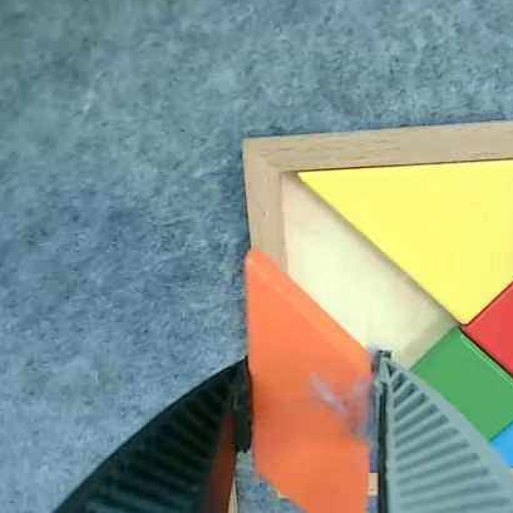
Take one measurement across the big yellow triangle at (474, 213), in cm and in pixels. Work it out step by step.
Physical size ≈ 4.4 cm
Edges: (471, 161), (480, 310)
Apparent size = √((480 - 471)² + (310 - 161)²) = 149 px
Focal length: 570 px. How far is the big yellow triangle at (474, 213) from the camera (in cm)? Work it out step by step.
Depth = focal length × physical size / apparent size = 570 × 4.4 / 149 = 16.8 cm
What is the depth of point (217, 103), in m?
0.165
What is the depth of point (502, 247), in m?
0.166
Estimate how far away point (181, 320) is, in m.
0.186
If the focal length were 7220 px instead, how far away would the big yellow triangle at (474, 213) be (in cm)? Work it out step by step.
Depth = focal length × physical size / apparent size = 7220 × 4.4 / 149 = 213.2 cm
